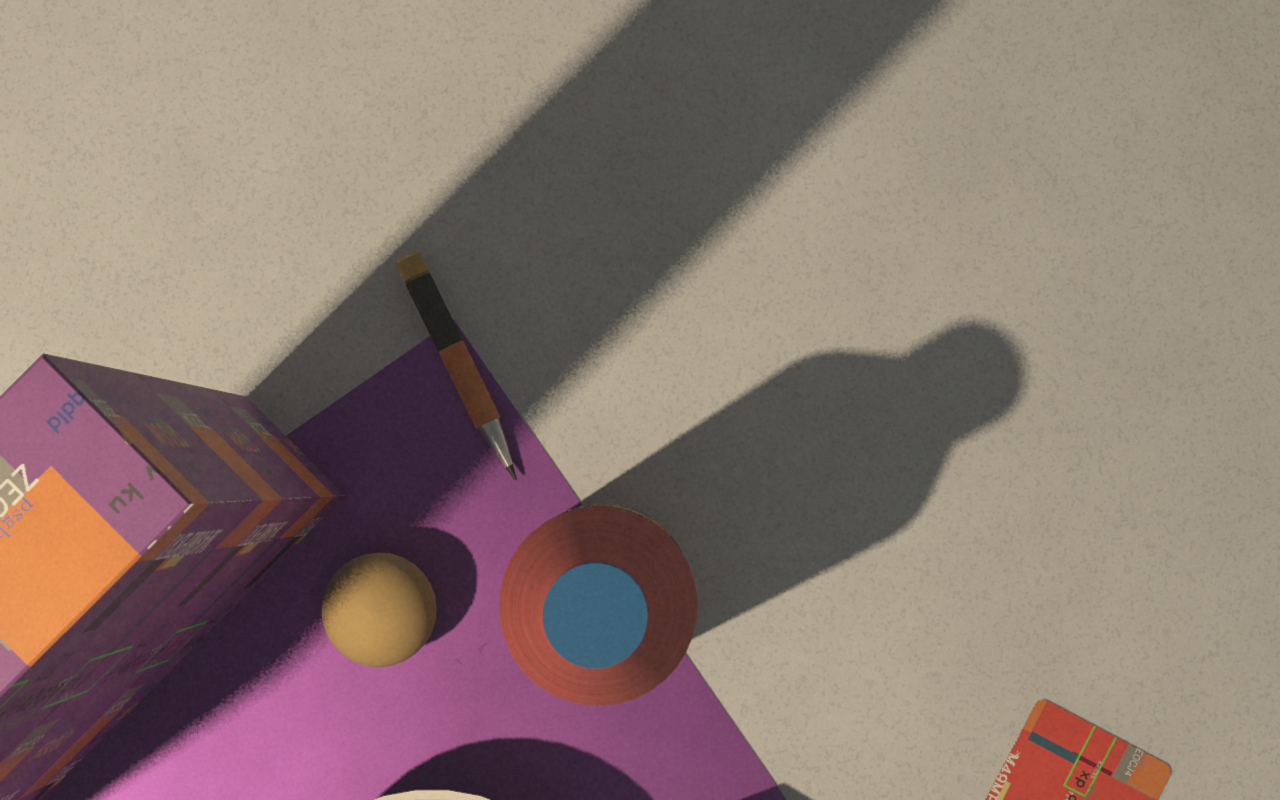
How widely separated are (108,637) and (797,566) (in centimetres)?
29.7

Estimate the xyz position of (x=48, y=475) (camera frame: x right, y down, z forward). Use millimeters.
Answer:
(-139, 18, 569)

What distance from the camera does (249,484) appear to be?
67.9 cm

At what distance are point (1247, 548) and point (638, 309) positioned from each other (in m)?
0.234

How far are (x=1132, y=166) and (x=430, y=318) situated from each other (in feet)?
0.845

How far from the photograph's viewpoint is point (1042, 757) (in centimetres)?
86.1

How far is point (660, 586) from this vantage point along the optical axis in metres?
0.721

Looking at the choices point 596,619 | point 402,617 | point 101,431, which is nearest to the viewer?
point 101,431

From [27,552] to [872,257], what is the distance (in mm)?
386

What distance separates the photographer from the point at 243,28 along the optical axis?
0.870 metres

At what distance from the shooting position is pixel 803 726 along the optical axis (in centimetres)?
86.2

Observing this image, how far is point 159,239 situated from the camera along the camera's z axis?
86.8 centimetres

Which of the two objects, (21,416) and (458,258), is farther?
(458,258)

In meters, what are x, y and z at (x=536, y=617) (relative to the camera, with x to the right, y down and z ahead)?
(-0.031, 0.064, 0.716)

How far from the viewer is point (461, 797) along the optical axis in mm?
814

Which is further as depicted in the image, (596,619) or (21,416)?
(596,619)

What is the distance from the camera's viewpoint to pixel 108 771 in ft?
2.825
